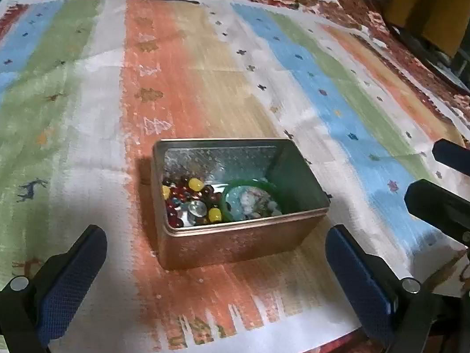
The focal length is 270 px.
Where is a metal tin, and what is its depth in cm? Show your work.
Location: (219, 161)
Edges: (236, 139), (246, 259)
Size in pixels = sqrt((246 - 236)**2 + (259 - 139)**2) = 120 px
Actual size ~ 11.3 cm
Depth = focal length * actual size / size in pixels = 270 * 11.3 / 120 = 25.4 cm
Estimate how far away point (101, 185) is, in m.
0.258
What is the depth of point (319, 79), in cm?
53.0
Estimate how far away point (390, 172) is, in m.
0.368
